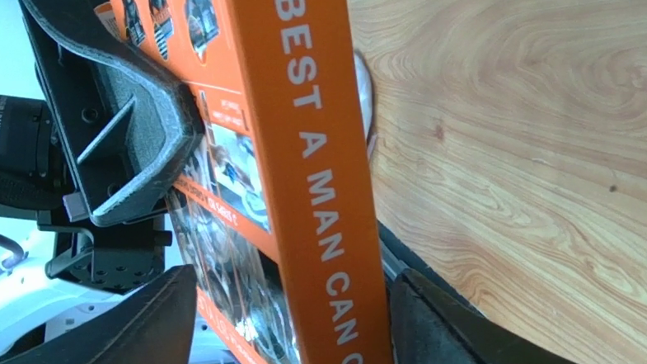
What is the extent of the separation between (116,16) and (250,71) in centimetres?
9.5

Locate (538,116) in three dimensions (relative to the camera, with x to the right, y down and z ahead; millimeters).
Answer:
(120, -36, 309)

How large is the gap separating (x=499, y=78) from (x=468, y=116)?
0.047 metres

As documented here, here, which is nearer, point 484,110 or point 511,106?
point 511,106

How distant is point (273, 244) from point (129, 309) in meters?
0.033

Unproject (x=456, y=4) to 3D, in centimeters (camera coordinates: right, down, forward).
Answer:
(9.5, -12.8, 39.9)

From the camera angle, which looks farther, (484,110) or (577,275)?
(484,110)

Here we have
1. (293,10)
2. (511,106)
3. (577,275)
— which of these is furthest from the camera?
(511,106)

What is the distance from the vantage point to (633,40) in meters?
0.241

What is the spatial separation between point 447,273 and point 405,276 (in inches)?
12.26

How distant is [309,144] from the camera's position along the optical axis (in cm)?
10.8

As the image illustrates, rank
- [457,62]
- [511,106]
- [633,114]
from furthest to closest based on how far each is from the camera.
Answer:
[457,62]
[511,106]
[633,114]

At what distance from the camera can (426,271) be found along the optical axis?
48.1 cm

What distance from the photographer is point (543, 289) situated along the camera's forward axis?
30.8 centimetres

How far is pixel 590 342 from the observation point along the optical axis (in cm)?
27.1

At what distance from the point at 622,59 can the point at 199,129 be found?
20.5 cm

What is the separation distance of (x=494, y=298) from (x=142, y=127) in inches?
10.99

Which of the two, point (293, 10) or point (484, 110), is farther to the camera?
point (484, 110)

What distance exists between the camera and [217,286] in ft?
0.547

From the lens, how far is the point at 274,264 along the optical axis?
0.383 feet

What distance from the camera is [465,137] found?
39.2cm

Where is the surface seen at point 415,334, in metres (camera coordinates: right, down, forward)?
(0.019, 0.032, 0.112)

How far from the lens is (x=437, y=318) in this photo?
0.336ft
